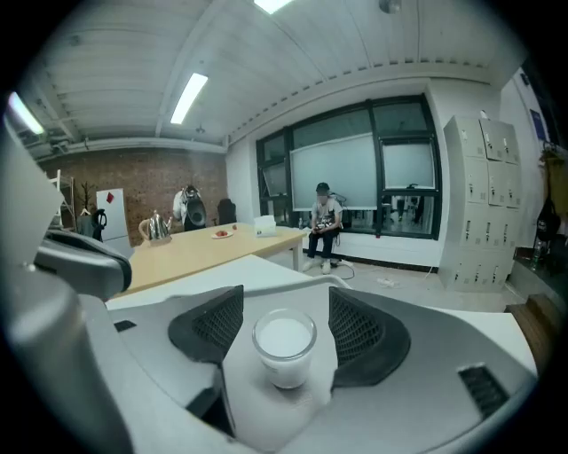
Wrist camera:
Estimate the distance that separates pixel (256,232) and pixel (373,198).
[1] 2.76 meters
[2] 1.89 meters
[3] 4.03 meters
2
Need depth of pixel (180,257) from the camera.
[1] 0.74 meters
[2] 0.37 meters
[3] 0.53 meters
3
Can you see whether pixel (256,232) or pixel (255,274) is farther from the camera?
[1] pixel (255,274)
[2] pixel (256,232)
2
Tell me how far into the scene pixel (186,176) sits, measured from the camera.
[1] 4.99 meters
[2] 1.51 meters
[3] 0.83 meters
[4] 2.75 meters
4
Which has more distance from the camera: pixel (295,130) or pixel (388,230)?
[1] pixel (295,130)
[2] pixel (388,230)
1
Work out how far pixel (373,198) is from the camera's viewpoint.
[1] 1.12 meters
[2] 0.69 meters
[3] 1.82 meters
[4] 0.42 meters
3
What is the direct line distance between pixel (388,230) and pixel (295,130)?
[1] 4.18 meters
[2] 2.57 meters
2
